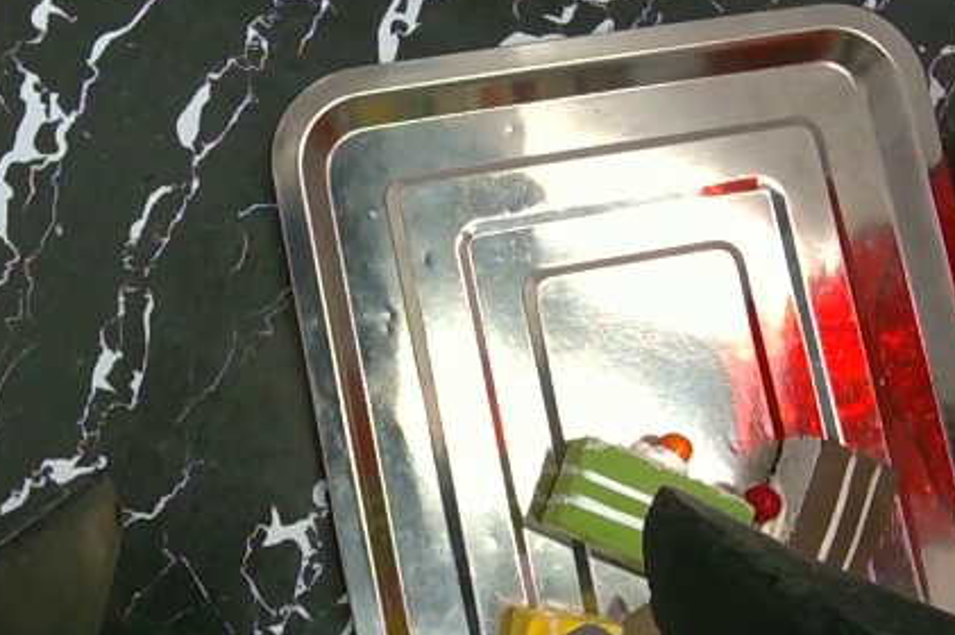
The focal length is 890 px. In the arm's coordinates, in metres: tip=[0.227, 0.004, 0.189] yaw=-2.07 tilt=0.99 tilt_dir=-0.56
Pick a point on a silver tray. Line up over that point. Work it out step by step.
Silver tray: at (668, 227)
Where the gripper would land: (342, 502)
Gap right in the picture ≈ 0.124 m
Gap up in the picture ≈ 0.106 m
Picture right, in the arm's axes = (cos(yaw), sin(yaw)) = (cos(-2.07), sin(-2.07)) = (-0.479, -0.878)
Picture up, in the arm's axes = (-sin(yaw), cos(yaw)) = (0.878, -0.479)
Move = gap right · picture right + gap up · picture up = 0.124 · (-0.479, -0.878) + 0.106 · (0.878, -0.479) = (0.034, -0.160) m
Target = tip + move = (0.227, 0.004) + (0.034, -0.160) = (0.261, -0.156) m
Distance to move = √(0.034² + (-0.160)²) = 0.164 m
Already lined up (within 0.02 m)? 0.164 ≥ 0.02, so no
